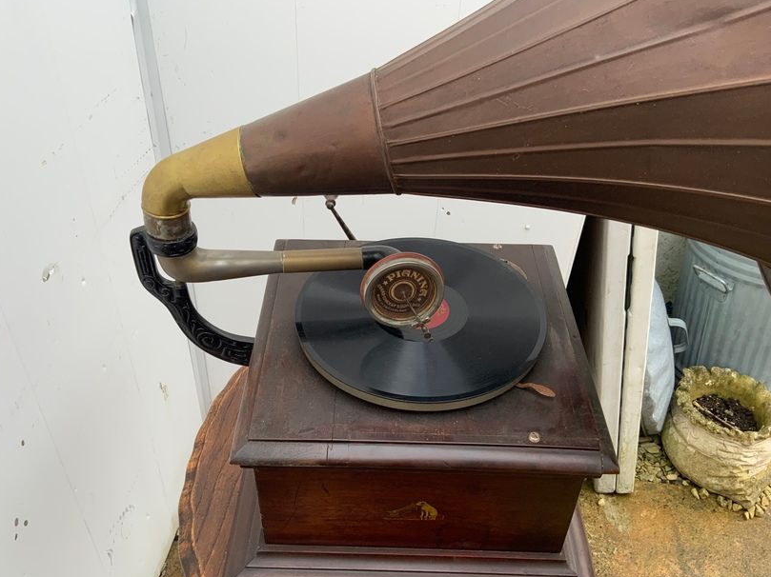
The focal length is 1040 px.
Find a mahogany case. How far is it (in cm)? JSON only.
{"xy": [415, 481], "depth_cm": 104.0}
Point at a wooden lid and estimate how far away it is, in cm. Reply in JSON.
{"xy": [423, 437], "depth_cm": 99.8}
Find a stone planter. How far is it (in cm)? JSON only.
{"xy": [721, 444], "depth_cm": 176.7}
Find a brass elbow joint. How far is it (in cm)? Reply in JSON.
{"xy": [191, 184], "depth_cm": 94.1}
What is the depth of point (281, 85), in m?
1.424
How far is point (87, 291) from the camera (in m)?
1.247
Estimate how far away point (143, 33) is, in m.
1.355
